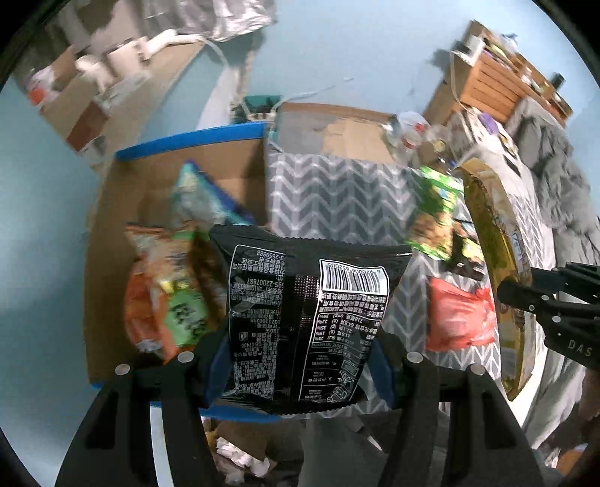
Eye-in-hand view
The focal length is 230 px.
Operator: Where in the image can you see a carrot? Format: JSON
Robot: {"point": null}
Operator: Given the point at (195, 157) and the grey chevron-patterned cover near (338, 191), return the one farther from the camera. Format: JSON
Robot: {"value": "grey chevron-patterned cover near (338, 191)"}
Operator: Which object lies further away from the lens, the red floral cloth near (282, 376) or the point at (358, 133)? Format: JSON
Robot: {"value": null}
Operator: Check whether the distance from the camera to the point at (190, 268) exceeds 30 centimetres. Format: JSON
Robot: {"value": false}
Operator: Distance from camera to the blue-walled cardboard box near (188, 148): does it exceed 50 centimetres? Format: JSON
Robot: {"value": false}
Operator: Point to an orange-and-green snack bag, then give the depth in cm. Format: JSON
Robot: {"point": [165, 292], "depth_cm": 19}
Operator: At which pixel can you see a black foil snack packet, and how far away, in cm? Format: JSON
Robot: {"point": [308, 318], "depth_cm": 9}
